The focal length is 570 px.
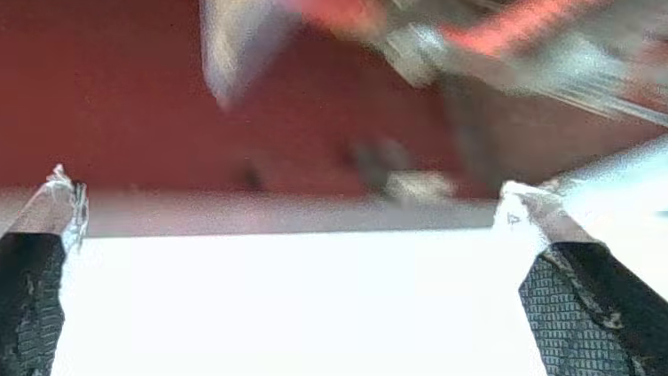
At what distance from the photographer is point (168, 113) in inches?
10.86

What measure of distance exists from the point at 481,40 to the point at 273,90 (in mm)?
120

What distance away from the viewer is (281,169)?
30.3 centimetres

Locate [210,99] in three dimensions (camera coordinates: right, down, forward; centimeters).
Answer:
(-6.3, -4.5, 29.4)

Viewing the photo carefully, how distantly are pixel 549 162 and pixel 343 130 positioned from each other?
13.3cm

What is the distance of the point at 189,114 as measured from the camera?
0.283m

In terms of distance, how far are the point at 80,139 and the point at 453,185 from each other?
0.739ft

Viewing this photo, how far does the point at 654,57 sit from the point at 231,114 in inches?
8.80

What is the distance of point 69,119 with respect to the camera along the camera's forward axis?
0.244m

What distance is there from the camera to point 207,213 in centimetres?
26.9

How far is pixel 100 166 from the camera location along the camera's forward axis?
246 millimetres

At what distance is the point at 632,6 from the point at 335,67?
15.2cm

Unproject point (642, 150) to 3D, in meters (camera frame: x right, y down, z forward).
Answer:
(0.167, -0.020, 0.347)

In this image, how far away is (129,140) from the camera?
258 mm

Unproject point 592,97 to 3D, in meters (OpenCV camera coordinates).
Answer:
(0.145, -0.051, 0.358)

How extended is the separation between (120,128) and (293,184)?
0.093 m

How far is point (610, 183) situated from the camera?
0.363 m

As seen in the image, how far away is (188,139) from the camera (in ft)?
0.909
